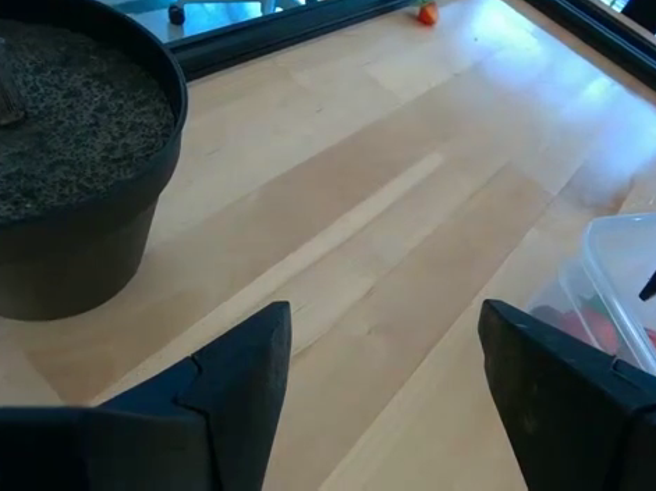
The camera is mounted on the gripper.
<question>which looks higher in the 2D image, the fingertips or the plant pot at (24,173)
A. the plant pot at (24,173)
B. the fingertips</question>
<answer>A. the plant pot at (24,173)</answer>
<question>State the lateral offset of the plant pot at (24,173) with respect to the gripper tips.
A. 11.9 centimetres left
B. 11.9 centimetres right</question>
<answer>A. 11.9 centimetres left</answer>
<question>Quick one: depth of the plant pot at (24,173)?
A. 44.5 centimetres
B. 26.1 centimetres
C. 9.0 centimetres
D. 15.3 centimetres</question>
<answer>D. 15.3 centimetres</answer>
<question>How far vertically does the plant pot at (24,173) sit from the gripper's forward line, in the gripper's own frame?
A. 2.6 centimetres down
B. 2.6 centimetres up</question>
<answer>B. 2.6 centimetres up</answer>
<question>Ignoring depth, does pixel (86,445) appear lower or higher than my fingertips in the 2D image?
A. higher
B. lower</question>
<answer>B. lower</answer>
